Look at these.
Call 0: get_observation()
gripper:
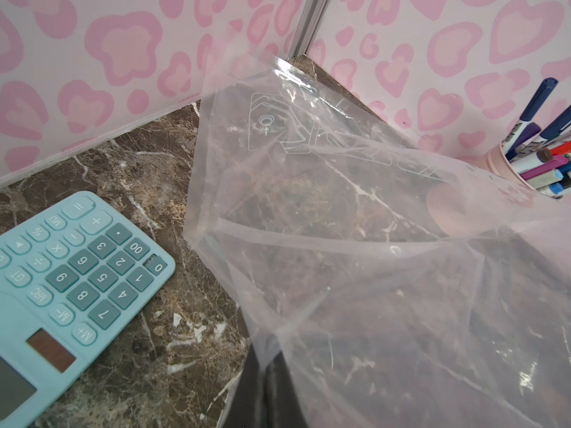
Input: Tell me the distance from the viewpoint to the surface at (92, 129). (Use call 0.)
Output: approximately 28.3 cm
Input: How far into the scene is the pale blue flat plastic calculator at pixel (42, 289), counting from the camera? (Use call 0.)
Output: approximately 16.1 cm
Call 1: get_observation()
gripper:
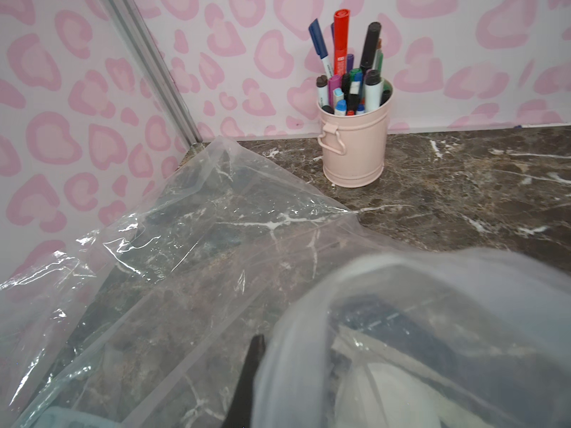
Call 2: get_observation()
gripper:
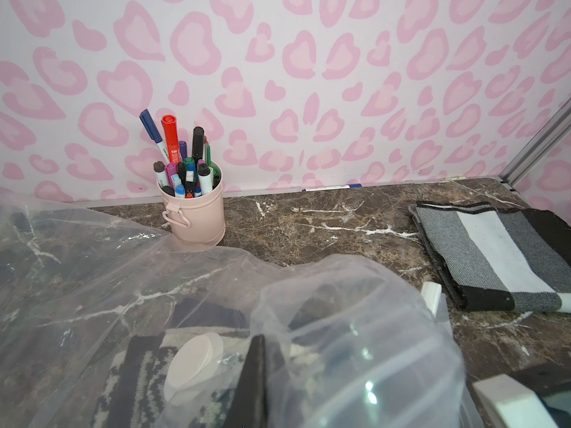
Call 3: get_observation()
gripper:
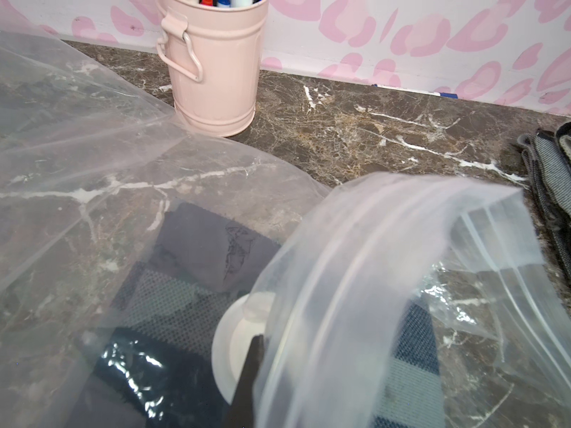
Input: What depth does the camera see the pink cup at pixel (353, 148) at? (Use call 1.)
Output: approximately 32.1 cm
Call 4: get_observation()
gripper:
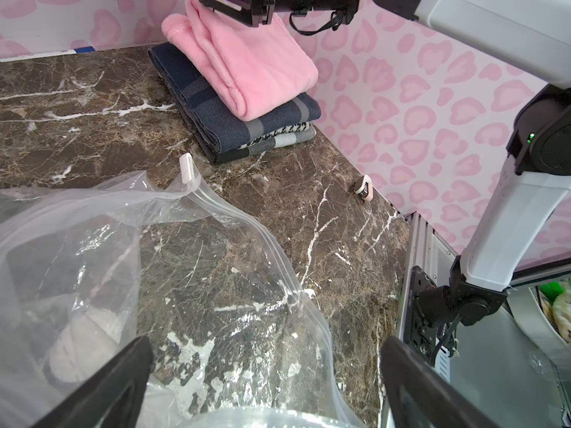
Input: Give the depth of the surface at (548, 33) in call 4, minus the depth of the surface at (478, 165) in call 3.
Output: -8.3 cm
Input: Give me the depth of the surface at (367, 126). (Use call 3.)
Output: approximately 31.8 cm
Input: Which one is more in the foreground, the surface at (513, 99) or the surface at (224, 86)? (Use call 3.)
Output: the surface at (224, 86)
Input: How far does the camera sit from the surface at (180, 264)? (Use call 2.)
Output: approximately 37.0 cm
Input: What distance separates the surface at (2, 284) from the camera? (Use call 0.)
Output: approximately 15.4 cm
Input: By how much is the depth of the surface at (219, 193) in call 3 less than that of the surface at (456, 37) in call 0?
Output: 17.7 cm
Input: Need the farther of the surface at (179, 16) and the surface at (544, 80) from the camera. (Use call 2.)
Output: the surface at (544, 80)
